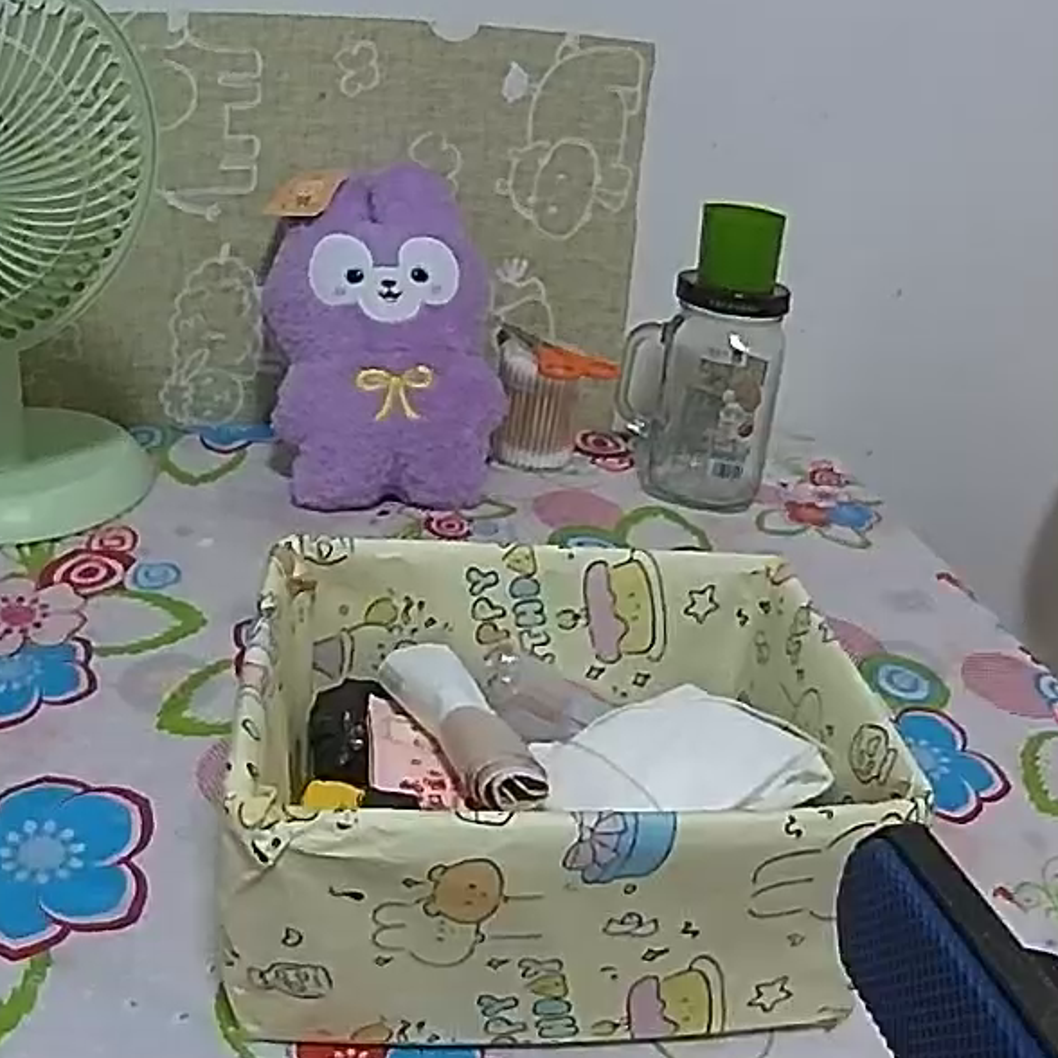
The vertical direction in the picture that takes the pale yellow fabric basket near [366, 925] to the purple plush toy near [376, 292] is up.
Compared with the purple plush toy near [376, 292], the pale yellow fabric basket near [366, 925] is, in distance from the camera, closer.
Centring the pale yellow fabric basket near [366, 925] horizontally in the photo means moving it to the right.
